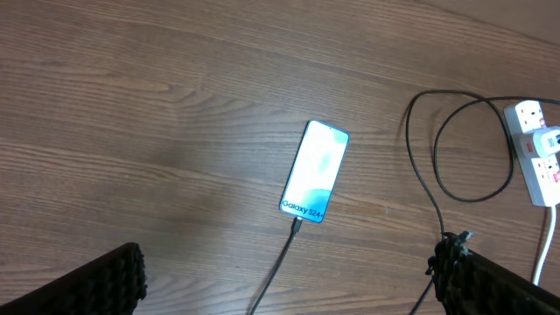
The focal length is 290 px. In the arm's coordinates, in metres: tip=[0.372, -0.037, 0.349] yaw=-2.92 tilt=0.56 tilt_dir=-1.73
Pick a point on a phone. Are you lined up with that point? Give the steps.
Phone: at (321, 151)
Spot straight below the gripper: (227, 193)
Error right in the picture ≈ 0.150 m
Error up in the picture ≈ 0.068 m
Picture right, in the arm's axes = (cos(yaw), sin(yaw)) = (cos(-2.92), sin(-2.92)) = (-0.976, -0.220)
Picture up, in the arm's axes = (-sin(yaw), cos(yaw)) = (0.220, -0.976)
Move = error right × picture right + error up × picture up = 0.150 × (-0.976, -0.220) + 0.068 × (0.220, -0.976) = (-0.131, -0.099) m
Target = tip + move = (0.372, -0.037) + (-0.131, -0.099) = (0.241, -0.136) m
Distance to move = √((-0.131)² + (-0.099)²) = 0.164 m
Lined up (within 0.02 m)? 0.164 ≥ 0.02, so no
